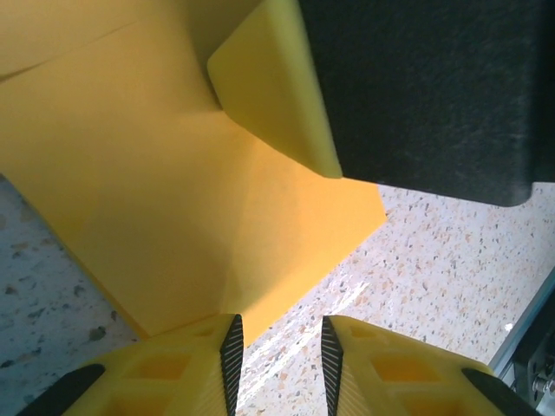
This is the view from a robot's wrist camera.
EE-frame delta to the sheet at pixel (174,190): left 28 millimeters, then up 38 millimeters, then forward 10 millimeters
